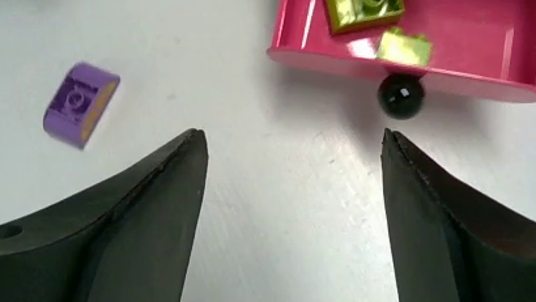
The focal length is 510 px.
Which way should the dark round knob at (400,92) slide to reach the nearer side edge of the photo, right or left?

Right.

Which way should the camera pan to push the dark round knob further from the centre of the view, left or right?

Left.

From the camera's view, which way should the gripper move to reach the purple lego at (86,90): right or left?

Left.

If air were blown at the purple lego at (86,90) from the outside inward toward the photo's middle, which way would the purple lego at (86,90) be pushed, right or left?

Right.

